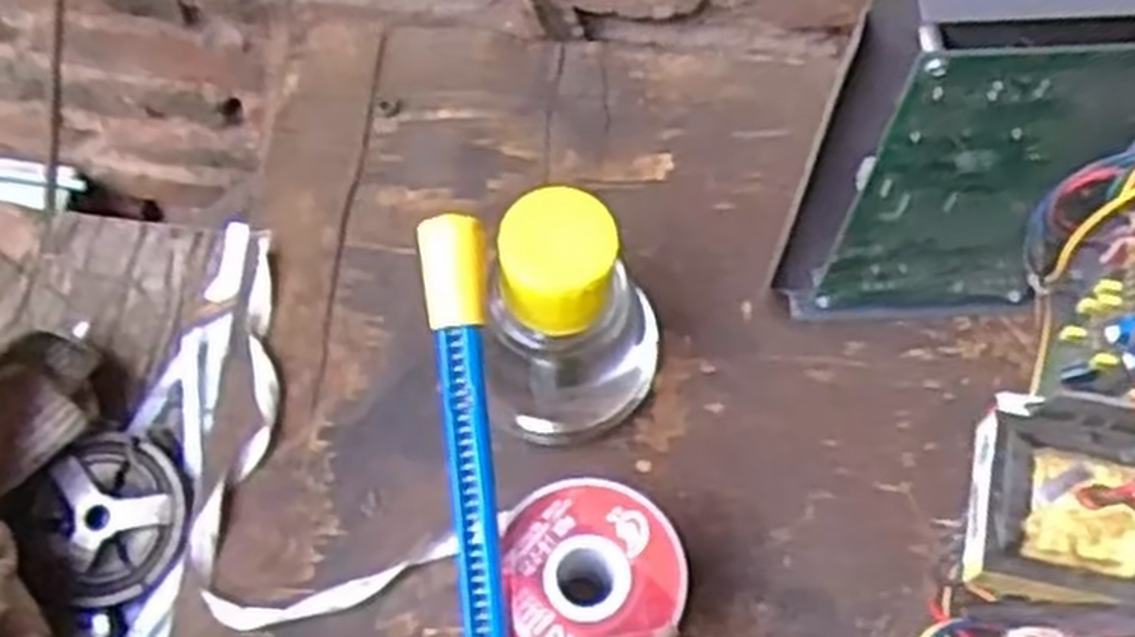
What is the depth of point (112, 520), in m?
0.454
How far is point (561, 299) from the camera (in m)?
0.402
